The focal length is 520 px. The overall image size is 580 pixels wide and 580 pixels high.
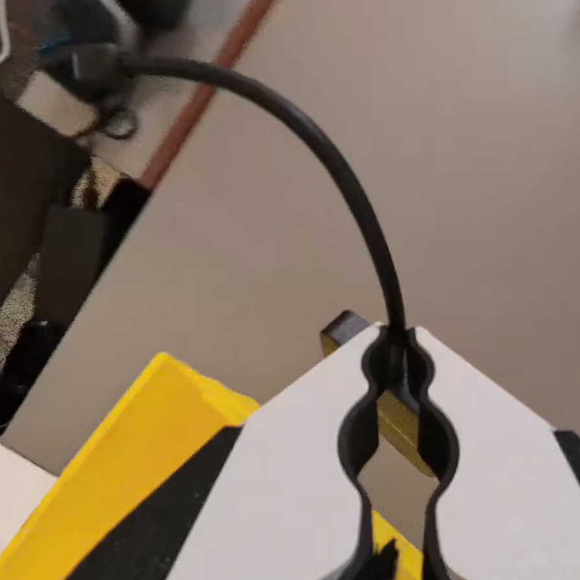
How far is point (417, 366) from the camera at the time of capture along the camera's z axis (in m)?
0.11

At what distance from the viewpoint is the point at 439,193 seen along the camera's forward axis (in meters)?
0.37

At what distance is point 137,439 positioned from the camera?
32.3 cm

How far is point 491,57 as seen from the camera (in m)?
0.38

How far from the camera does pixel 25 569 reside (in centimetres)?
31.9

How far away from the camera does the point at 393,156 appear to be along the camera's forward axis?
15.41 inches

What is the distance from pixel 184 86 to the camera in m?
0.49

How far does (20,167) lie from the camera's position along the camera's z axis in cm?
51.4
